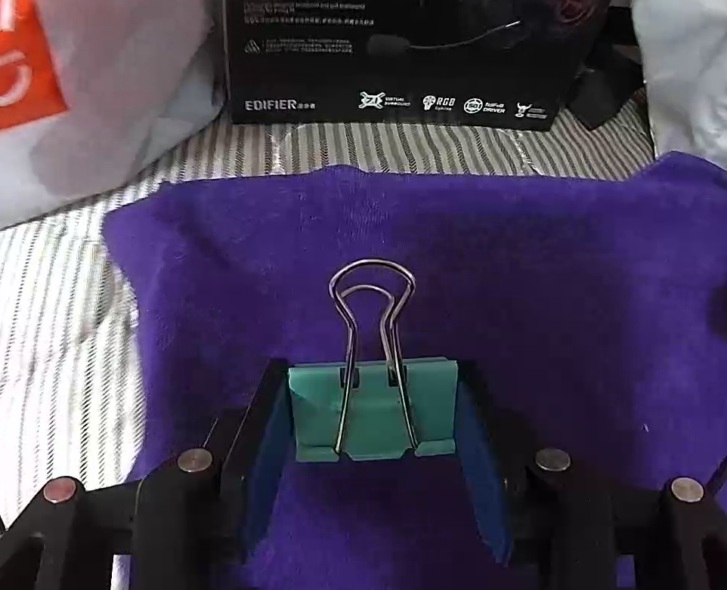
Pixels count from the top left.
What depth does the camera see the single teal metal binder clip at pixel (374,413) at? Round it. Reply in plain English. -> Estimated at 11 cm.
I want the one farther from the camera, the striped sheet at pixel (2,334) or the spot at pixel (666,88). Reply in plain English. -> I think the spot at pixel (666,88).
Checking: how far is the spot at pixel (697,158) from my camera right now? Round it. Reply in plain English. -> The spot at pixel (697,158) sits about 23 cm away.
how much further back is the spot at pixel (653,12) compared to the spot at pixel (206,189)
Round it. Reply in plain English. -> Looks like 5 cm.
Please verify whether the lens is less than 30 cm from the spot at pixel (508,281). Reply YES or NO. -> YES
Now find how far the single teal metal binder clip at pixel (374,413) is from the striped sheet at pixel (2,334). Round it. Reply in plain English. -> The distance is about 18 cm.
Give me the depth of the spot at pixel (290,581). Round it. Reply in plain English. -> 14 cm.
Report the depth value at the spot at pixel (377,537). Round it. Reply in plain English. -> 15 cm or so.
